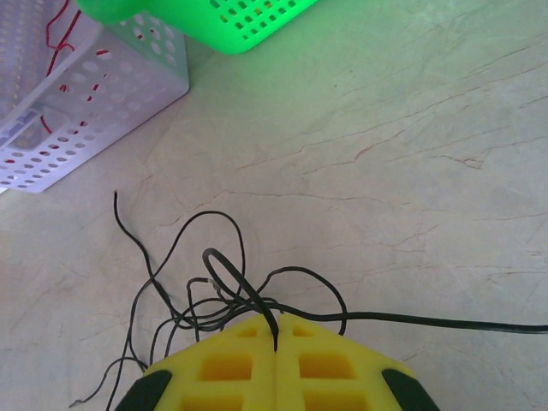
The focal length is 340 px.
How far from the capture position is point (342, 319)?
6.43 inches

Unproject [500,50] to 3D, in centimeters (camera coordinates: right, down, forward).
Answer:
(10.7, -7.2, 15.4)

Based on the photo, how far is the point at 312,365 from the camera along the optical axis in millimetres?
73

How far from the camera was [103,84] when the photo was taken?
0.236 m

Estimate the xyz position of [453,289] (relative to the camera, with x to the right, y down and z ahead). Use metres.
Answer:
(0.078, 0.035, 0.142)

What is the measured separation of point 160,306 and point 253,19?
0.648ft

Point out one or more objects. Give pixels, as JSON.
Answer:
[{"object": "black cable", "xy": [223, 268]}]

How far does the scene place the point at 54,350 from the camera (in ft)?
0.946

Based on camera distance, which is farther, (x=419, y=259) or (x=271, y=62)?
(x=271, y=62)

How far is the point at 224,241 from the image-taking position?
8.48 inches

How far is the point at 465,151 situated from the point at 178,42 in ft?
0.757

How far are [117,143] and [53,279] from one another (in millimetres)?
143

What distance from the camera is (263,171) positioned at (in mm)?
211

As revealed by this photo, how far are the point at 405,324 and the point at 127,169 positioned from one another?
24.9cm

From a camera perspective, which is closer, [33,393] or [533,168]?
[533,168]

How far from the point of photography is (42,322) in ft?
1.014

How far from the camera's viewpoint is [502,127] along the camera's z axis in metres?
0.146

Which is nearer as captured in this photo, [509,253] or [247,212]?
[509,253]
